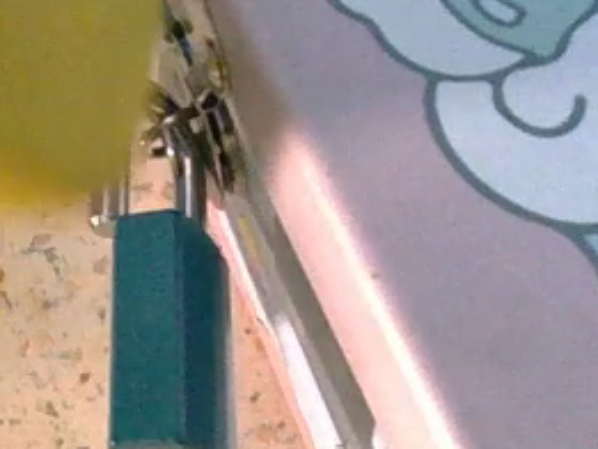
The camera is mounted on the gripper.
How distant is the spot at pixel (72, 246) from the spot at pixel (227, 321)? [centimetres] 6.8 cm
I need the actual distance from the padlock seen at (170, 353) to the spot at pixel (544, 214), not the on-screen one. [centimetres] 3.5 cm
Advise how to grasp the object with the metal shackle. Grip it firmly by the flat sides of its body and avoid pulling on the shackle, since it may be attached to something.
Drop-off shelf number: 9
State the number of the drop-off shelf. The drop-off shelf is number 9.
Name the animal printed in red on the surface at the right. There is no red animal there; the surface is greyish-purple with pale blue, dark-outlined curving shapes.
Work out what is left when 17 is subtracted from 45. Subtracting 17 from 45 leaves 28.
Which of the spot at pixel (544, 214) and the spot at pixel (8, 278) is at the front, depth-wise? The spot at pixel (544, 214)
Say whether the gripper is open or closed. Can't tell from this view
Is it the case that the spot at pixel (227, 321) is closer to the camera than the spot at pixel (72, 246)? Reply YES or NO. YES
